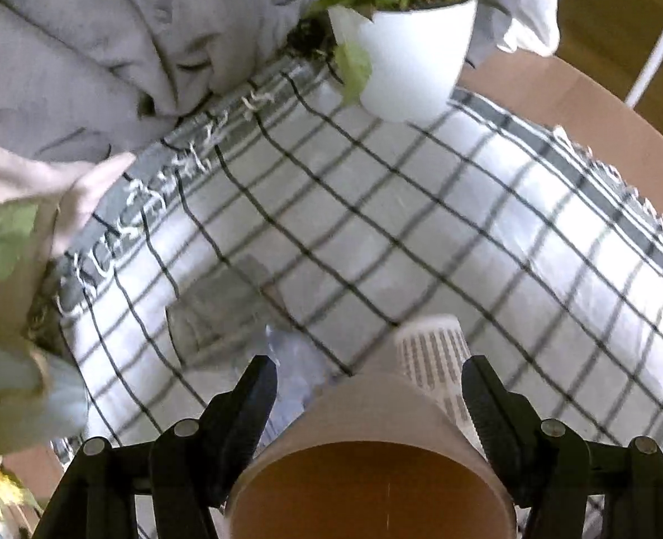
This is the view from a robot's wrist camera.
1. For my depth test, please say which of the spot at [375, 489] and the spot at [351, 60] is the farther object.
The spot at [351, 60]
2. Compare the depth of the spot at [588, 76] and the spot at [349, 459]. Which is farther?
The spot at [588, 76]
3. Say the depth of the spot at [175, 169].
~369 mm
